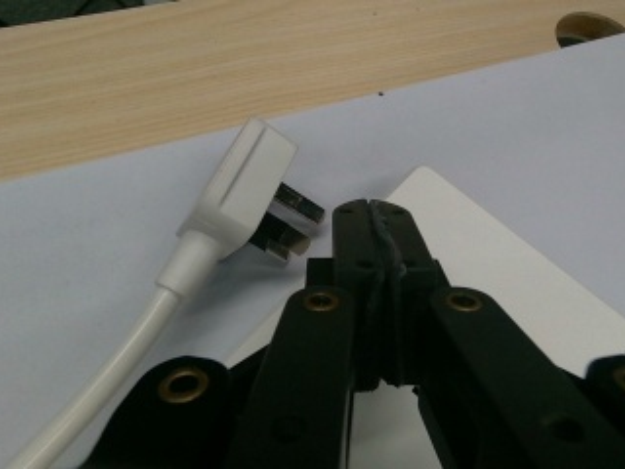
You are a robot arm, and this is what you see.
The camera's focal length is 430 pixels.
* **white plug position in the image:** (241, 184)
